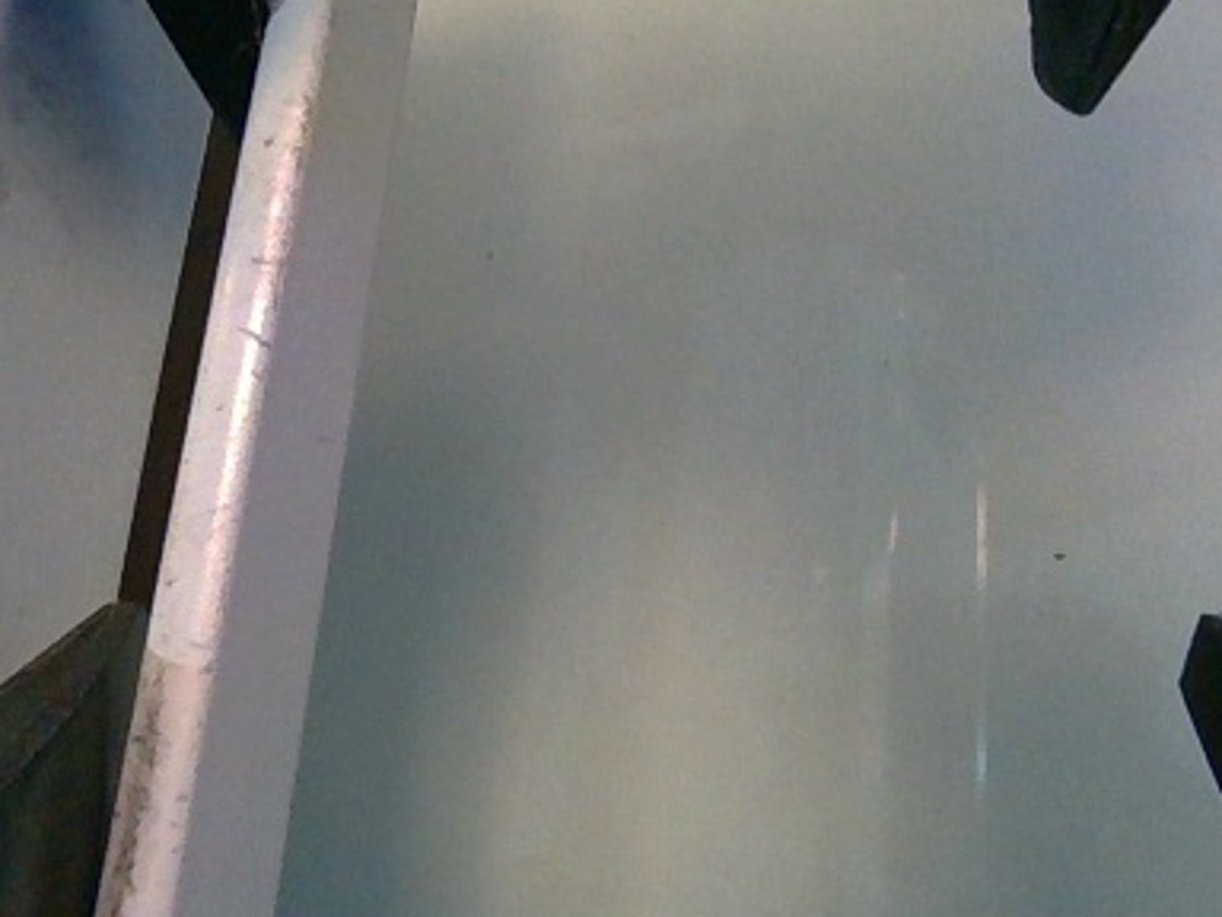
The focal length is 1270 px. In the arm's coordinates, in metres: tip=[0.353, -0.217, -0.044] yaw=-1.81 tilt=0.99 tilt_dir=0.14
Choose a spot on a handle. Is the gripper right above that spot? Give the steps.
Handle: pixel (278, 374)
Going straight down, the gripper lands at: (998, 776)
Offset right in the picture ≈ -0.020 m
Offset up in the picture ≈ 0.018 m
Picture right, in the arm's axes = (cos(yaw), sin(yaw)) = (cos(-1.81), sin(-1.81)) = (-0.237, -0.972)
Picture up, in the arm's axes = (-sin(yaw), cos(yaw)) = (0.972, -0.237)
Move = offset right × picture right + offset up × picture up = -0.020 × (-0.237, -0.972) + 0.018 × (0.972, -0.237) = (0.022, 0.015) m
New position = tip + move = (0.353, -0.217) + (0.022, 0.015) = (0.375, -0.202) m
Distance to move = √(0.022² + 0.015²) = 0.027 m
Lined up (within 0.02 m)? 0.027 ≥ 0.02, so no
